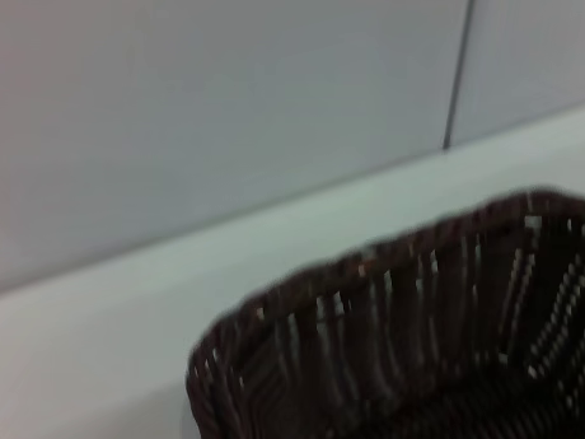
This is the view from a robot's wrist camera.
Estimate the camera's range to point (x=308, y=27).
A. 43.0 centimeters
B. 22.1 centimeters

A

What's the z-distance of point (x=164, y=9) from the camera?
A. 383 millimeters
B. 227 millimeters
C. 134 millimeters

A

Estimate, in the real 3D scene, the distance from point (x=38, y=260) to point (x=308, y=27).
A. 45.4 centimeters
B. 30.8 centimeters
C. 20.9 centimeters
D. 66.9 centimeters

C

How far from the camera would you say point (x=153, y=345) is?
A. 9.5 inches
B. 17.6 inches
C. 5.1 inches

B

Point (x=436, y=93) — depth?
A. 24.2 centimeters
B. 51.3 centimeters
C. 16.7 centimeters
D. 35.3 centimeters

B

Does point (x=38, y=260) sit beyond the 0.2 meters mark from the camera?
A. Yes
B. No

A

